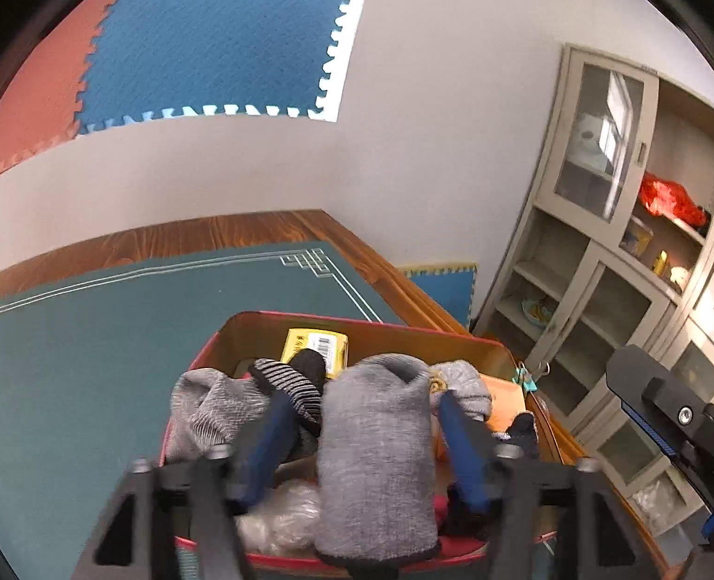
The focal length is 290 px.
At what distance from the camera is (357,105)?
580mm

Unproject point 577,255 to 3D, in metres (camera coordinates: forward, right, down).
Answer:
(1.146, 1.118, -0.213)

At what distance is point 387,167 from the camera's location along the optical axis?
2.329 feet

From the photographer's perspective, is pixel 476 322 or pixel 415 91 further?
pixel 476 322

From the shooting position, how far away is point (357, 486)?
8.3 centimetres

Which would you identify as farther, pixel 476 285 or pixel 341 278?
pixel 476 285

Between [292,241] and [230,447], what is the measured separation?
0.448 metres

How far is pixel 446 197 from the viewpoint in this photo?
0.864 m

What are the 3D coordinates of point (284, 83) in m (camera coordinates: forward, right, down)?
(0.488, -0.156, -0.451)

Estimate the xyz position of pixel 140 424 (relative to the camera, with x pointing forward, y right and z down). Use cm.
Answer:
(16.1, -17.3, 10.0)

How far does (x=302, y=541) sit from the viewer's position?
0.094 metres

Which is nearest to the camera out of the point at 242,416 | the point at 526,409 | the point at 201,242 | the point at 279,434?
the point at 279,434

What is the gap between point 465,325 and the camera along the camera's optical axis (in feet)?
4.047

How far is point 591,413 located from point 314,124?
1477 mm

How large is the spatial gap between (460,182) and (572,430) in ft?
3.923

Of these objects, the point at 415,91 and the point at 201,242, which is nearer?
the point at 201,242

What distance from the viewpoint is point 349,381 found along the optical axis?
116 millimetres

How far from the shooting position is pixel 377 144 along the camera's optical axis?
0.661 meters

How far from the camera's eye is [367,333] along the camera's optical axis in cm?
23.6

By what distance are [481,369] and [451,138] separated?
74.4 centimetres

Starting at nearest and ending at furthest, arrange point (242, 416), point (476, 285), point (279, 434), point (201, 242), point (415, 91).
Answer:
point (279, 434)
point (242, 416)
point (201, 242)
point (415, 91)
point (476, 285)

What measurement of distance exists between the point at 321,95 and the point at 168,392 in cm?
63.1

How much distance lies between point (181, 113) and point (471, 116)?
0.782 metres
